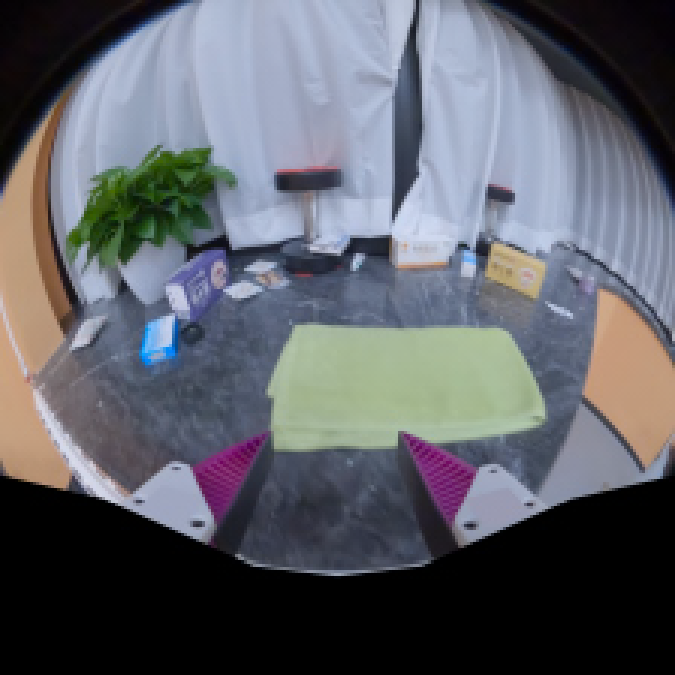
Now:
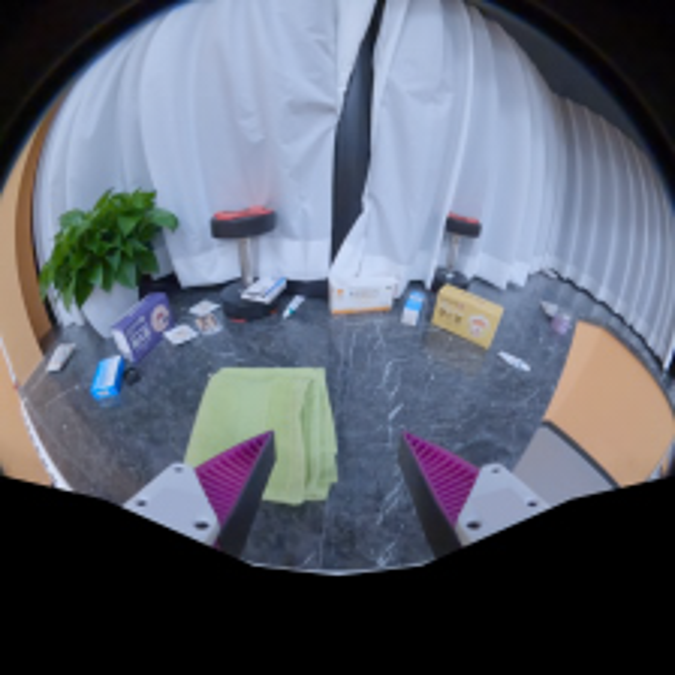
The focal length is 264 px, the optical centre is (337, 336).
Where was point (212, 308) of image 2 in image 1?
[271, 267]
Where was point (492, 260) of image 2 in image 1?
[523, 228]
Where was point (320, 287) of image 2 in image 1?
[381, 245]
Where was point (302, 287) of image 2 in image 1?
[364, 244]
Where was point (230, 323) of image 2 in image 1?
[297, 278]
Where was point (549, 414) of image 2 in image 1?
[592, 357]
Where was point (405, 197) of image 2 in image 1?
[456, 163]
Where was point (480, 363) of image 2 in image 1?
[532, 310]
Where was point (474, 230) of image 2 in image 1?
[511, 198]
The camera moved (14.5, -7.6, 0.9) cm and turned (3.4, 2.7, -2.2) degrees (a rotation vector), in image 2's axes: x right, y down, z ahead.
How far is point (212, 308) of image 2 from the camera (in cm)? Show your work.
In image 1: (271, 267)
Lens distortion: too large to triangulate
Estimated depth ~ 67.9 cm
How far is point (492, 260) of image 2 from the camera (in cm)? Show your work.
In image 1: (523, 228)
Lens distortion: too large to triangulate
Estimated depth ~ 88.4 cm
